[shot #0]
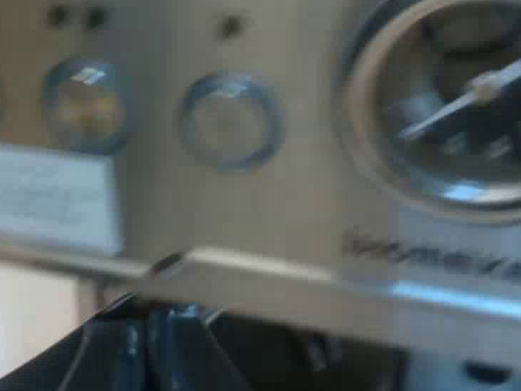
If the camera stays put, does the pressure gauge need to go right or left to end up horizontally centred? left
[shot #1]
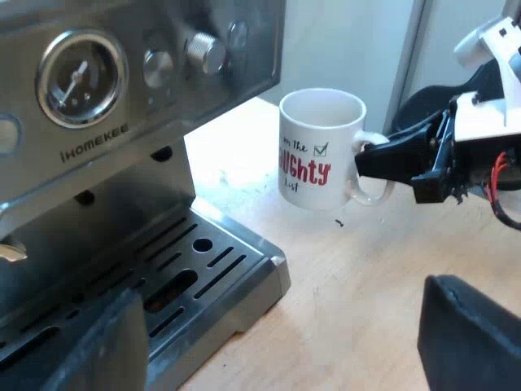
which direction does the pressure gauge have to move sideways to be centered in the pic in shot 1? right
